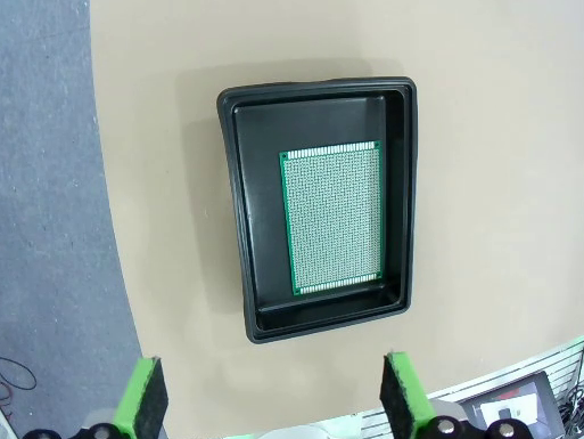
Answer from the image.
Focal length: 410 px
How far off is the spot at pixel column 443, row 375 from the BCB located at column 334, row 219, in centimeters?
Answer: 24.6 centimeters
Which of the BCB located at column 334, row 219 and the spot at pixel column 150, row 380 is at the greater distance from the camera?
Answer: The BCB located at column 334, row 219
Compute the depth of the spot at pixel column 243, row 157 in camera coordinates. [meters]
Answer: 0.290 meters
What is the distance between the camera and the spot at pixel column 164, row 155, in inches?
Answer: 11.0 inches
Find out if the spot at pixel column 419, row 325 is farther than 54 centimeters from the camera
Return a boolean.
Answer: False
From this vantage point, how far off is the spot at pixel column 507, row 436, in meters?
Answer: 0.087 meters
